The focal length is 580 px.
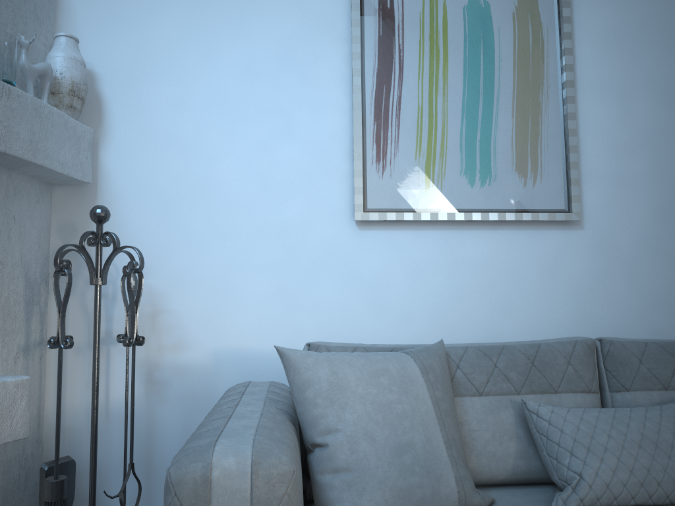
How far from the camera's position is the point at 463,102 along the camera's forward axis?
2.49 metres

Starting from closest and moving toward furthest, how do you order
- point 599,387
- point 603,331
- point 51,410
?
point 599,387 < point 51,410 < point 603,331

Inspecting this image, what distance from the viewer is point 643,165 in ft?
8.42

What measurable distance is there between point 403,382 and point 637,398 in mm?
812

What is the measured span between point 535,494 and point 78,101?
81.9 inches

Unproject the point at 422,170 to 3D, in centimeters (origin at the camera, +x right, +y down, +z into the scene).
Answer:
(36, -35, 245)

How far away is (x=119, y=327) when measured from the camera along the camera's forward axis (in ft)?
7.63

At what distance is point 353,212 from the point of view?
244 centimetres

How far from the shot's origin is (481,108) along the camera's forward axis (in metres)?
2.50

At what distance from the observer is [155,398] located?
2312 mm

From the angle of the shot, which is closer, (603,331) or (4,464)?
(4,464)

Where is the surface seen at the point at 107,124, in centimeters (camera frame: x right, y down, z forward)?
(-95, -53, 240)

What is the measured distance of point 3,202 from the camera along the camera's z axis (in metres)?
2.02

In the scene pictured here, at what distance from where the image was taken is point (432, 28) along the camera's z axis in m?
2.51

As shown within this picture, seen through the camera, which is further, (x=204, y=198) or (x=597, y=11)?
(x=597, y=11)

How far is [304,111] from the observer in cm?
247

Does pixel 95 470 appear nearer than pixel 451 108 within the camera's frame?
Yes

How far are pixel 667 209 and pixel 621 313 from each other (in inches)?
20.0

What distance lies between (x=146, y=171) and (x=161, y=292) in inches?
19.7

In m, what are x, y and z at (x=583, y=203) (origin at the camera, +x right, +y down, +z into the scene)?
(1.06, -0.21, 2.53)

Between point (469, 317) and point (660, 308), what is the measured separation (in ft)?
2.77

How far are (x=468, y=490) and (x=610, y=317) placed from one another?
1.39 metres

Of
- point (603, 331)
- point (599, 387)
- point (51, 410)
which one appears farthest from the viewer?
point (603, 331)
